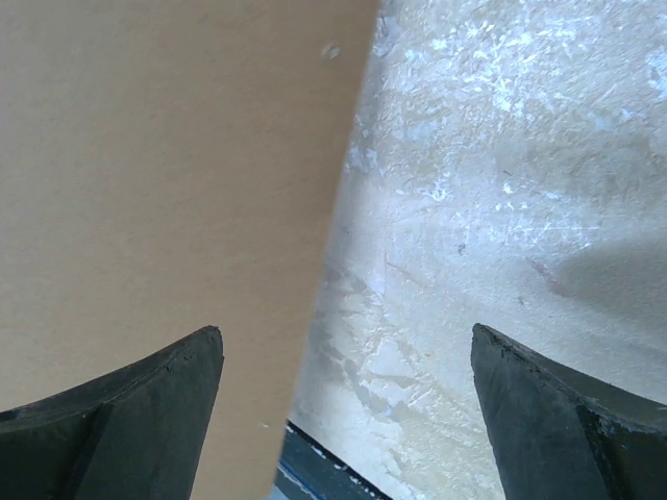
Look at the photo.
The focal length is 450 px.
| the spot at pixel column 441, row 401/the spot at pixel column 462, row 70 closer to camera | The spot at pixel column 462, row 70 |
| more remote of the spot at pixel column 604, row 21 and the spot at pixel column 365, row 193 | The spot at pixel column 365, row 193 |
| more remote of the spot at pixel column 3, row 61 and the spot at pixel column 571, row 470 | The spot at pixel column 3, row 61 |
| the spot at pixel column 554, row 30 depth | 12.4 centimeters |
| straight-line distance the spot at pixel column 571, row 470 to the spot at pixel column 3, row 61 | 18.3 centimeters |
